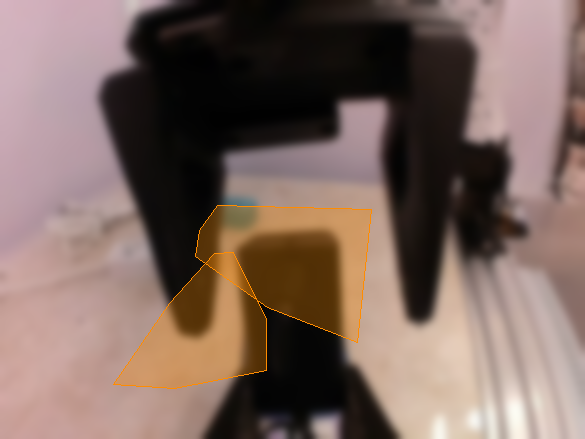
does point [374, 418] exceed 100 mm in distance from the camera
No
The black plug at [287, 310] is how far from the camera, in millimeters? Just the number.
70
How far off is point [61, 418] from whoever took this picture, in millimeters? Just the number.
190
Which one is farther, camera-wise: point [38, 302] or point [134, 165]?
point [38, 302]
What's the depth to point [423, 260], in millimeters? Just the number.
78
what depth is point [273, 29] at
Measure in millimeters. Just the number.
68
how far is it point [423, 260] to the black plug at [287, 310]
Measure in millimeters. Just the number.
37
